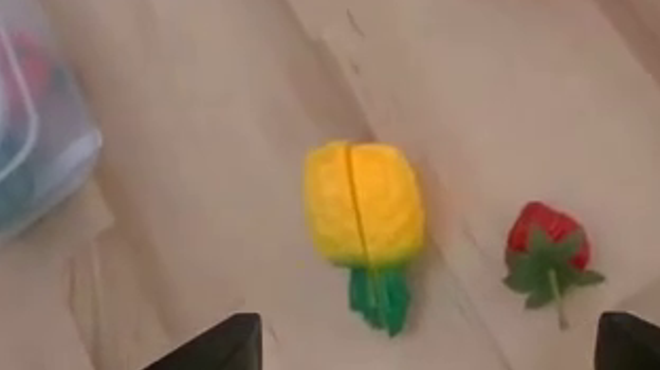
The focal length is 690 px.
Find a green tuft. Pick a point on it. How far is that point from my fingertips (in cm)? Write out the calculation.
Where the fingertips would meet: pixel (442, 340), depth ≈ 10.9 cm
Green tuft: pixel (379, 297), depth ≈ 27.7 cm
Ahead = object depth - fingertip depth = 27.7 - 10.9 = 16.8 cm
Right of the fingertips ≈ -0.9 cm
Down from the fingertips ≈ 1.1 cm
Distance = √(ahead² + right² + down²) = √(16.8² + (-0.9)² + 1.1²) = 16.9 cm
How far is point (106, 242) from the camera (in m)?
0.358
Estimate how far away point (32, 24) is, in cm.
36.5
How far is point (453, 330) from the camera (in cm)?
29.1
